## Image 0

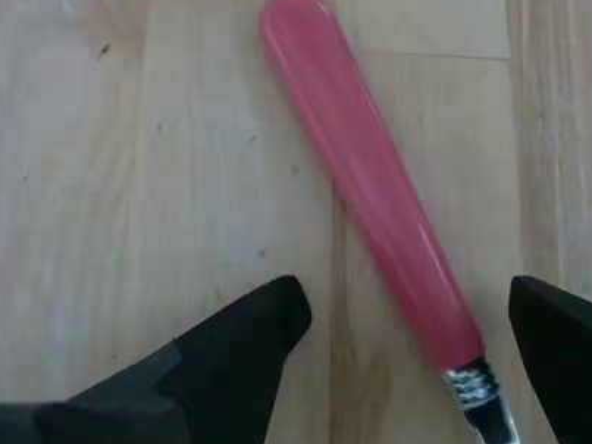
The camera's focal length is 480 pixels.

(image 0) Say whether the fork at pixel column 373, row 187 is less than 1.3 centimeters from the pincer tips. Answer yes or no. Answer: no
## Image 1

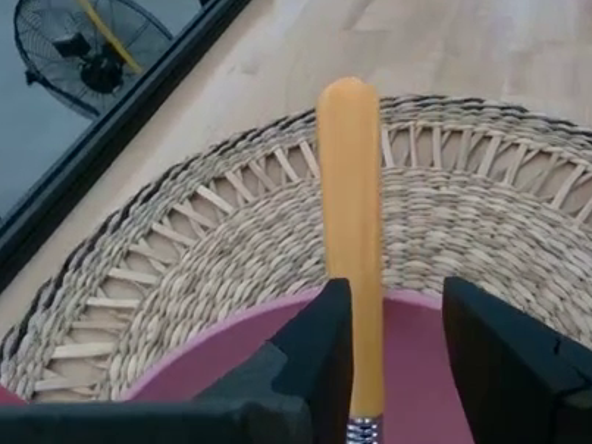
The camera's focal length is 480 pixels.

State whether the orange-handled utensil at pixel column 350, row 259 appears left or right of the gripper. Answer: left
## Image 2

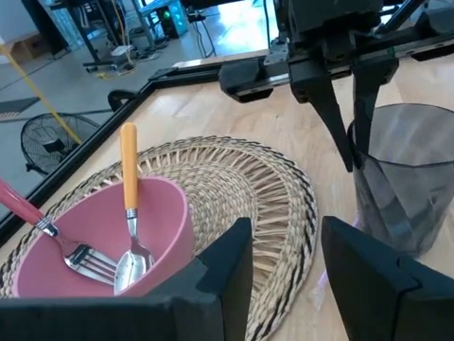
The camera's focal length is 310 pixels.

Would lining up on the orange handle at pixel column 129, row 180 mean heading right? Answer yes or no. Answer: no
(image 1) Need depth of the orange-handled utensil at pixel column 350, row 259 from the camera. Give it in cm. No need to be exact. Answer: 12
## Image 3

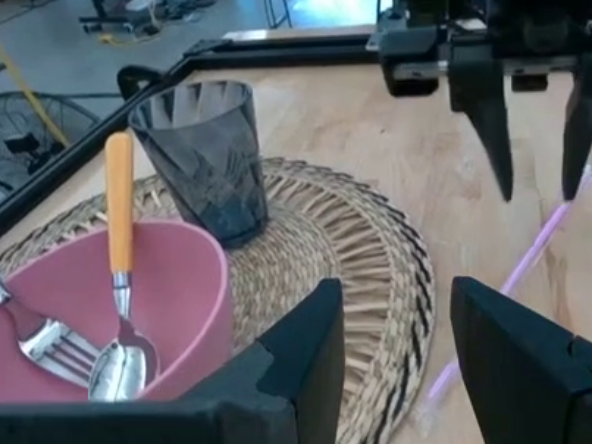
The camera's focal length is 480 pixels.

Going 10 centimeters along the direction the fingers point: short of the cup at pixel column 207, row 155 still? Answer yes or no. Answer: yes
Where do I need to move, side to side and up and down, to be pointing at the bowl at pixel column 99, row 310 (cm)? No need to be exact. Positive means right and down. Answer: [-17, 11]
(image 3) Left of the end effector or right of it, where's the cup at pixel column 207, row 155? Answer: left
